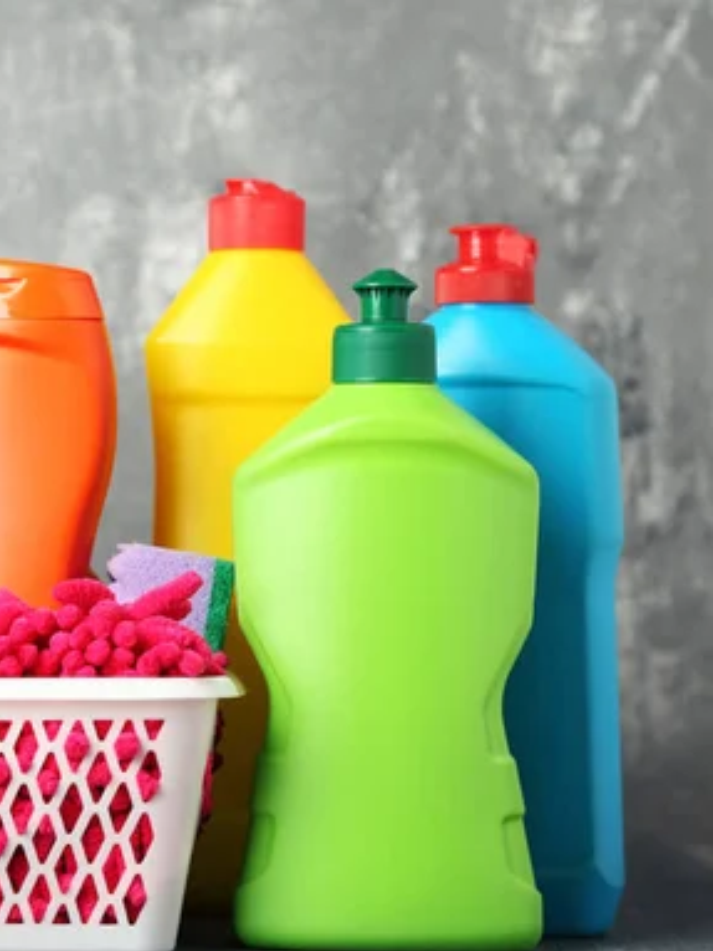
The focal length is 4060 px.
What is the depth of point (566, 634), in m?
1.447
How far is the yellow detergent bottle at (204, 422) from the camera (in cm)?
147.9
